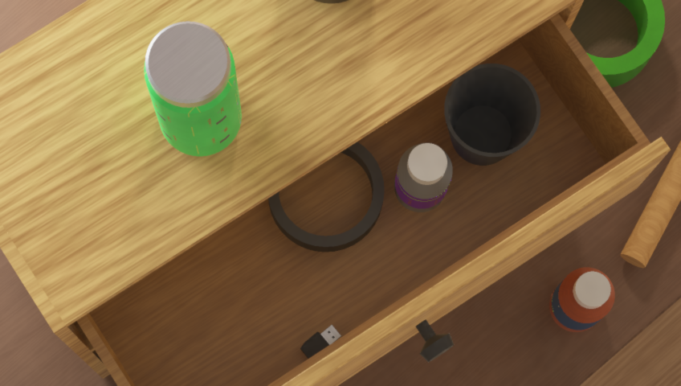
Input: How far is the bottle at column 422, row 177 away from the jar at column 193, row 88 in m? Roughly is fine. Just the number.
Output: 0.3
Input: How far is the jar at column 193, row 88 from where the picture was taken in m? Roughly is fine. Just the number.
Output: 1.1
Input: Now find how far the spot at pixel column 49, row 253 is from the spot at pixel column 670, row 119. Use m. Roughly is fine. Just the number.
Output: 0.6
Input: delta depth the spot at pixel column 670, row 119 vs the spot at pixel column 49, row 253 in m? Roughly is fine. Just the number.
Output: 0.4
